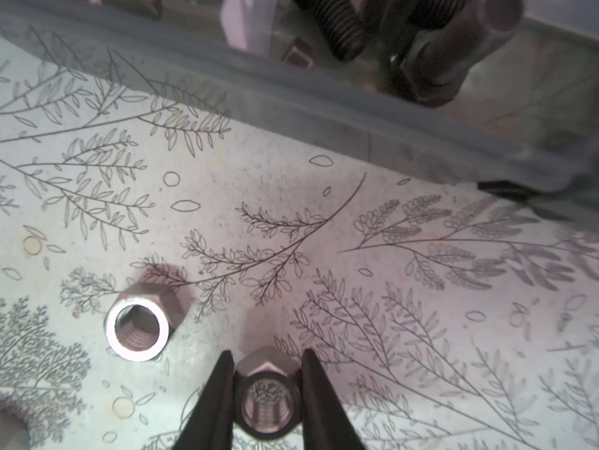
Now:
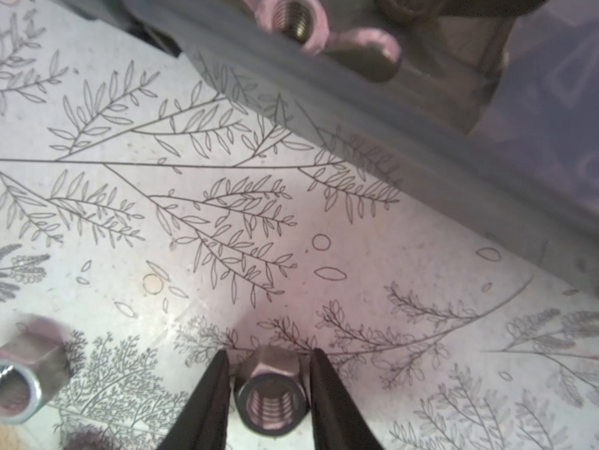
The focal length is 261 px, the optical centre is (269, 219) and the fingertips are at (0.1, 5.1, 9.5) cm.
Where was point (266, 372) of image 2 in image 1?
[132, 305]
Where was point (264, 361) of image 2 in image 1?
[133, 296]
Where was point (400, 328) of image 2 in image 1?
[258, 244]
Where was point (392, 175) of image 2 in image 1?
[220, 107]
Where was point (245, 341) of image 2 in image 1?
[122, 283]
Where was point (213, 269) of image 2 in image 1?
[82, 221]
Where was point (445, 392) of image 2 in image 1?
[314, 299]
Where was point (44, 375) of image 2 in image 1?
out of view
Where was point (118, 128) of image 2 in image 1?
out of view
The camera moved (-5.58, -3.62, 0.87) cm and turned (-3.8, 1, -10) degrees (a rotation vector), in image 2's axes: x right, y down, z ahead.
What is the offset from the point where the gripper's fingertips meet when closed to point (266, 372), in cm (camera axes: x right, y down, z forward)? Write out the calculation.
Same point in image 1: (132, 305)
Lens distortion: small
With the camera's turn undone = (132, 305) rotated by (3.8, -1, 10) degrees = (117, 262)
Parallax in x = 117 − 266 = -149 px
Pixels from centre = 117 − 269 = -152 px
Depth = (focal length × move right − pixels from centre × move ahead) / parallax = (261 × (-5.58) − (-152) × 0.87) / (-149) = (-1456.38 − (-132.24)) / (-149) = -1324.14 / (-149) = 8.9 cm
Right of the camera ≈ -0.1 cm
Down from the camera ≈ 4.9 cm
Offset = (right, down, depth) − fingertips = (-0.1, 4.9, 8.9) − (0.1, 5.1, 9.5) = (-0.2, -0.2, -0.6) cm
Between the fingers? yes
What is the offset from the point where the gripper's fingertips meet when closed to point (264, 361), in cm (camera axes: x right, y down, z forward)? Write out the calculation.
Same point in image 1: (133, 296)
Lens distortion: small
With the camera's turn undone = (133, 296) rotated by (3.8, -1, 10) degrees = (119, 253)
Parallax in x = 119 − 264 = -145 px
Pixels from centre = 119 − 269 = -150 px
Depth = (focal length × move right − pixels from centre × move ahead) / parallax = (261 × (-5.58) − (-150) × 0.87) / (-145) = (-1456.38 − (-130.5)) / (-145) = -1325.88 / (-145) = 9.1 cm
Right of the camera ≈ -0.2 cm
Down from the camera ≈ 4.7 cm
Offset = (right, down, depth) − fingertips = (-0.2, 4.7, 9.1) − (0.1, 5.1, 9.5) = (-0.3, -0.4, -0.4) cm
Between the fingers? yes
